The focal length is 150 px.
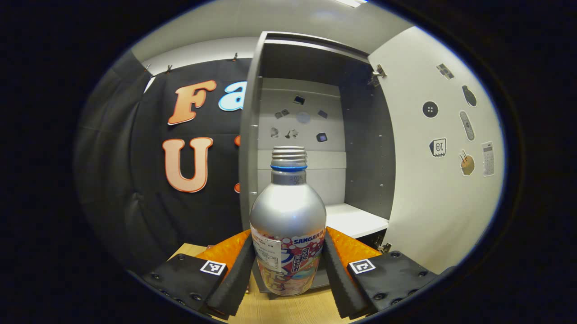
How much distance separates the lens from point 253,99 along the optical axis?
23.6cm

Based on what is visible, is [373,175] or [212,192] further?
[212,192]

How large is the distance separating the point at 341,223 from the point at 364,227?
65mm

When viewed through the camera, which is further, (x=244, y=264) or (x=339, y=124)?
(x=339, y=124)

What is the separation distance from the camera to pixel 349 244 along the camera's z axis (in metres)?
0.093

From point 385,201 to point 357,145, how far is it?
0.242 meters

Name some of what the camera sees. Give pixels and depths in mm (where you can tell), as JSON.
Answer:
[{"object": "cabinet door", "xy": [432, 171]}, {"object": "bottle", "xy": [288, 225], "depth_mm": 86}, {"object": "bare white shelf", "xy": [356, 218], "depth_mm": 342}]

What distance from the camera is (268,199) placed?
100mm

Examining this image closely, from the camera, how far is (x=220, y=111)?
62.2cm

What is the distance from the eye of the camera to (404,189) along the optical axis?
24.9 cm

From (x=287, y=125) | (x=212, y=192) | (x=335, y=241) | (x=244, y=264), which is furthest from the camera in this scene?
(x=212, y=192)

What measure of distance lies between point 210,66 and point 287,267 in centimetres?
113.9

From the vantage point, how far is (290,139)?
20.03 inches

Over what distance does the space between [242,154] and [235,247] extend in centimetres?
16.0

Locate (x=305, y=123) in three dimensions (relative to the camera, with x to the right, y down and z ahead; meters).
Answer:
(0.067, -0.173, 0.524)

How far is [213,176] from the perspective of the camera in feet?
1.969

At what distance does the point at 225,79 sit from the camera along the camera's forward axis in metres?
0.655

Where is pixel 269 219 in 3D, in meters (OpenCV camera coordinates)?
(-0.012, 0.044, 0.090)
